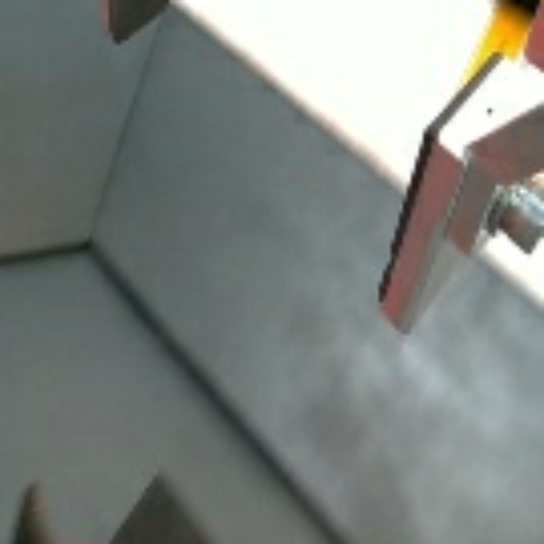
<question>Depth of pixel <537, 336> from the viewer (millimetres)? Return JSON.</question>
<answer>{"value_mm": 480}</answer>
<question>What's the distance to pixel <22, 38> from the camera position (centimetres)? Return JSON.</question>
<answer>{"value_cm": 49.8}</answer>
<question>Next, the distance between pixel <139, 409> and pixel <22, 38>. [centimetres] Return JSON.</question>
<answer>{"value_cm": 24.9}</answer>
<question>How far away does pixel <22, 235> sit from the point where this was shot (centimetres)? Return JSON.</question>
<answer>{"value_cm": 48.4}</answer>
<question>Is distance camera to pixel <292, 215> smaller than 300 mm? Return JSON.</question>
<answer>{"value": false}</answer>
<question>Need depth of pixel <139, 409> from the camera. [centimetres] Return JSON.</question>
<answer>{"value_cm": 44.1}</answer>
